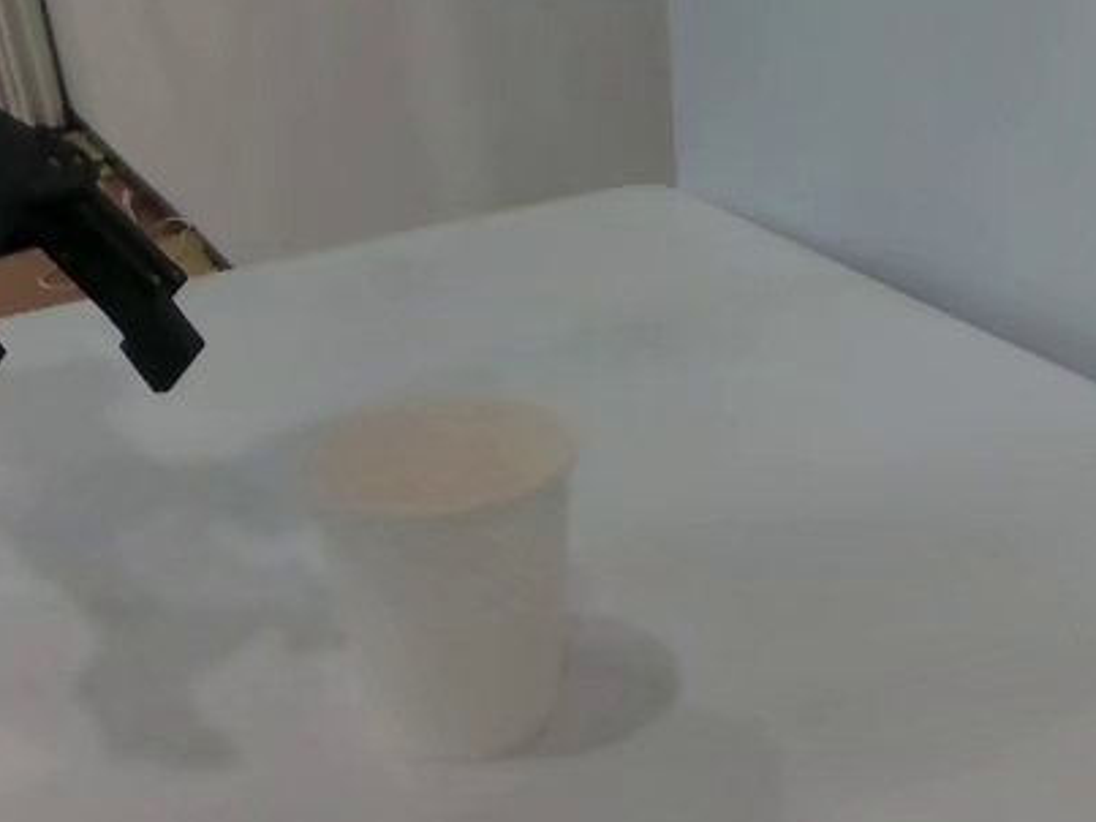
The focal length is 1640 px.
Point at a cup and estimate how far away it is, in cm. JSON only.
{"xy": [447, 572], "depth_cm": 40.4}
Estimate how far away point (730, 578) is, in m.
0.516
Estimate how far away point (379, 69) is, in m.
1.590
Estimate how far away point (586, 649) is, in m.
0.486
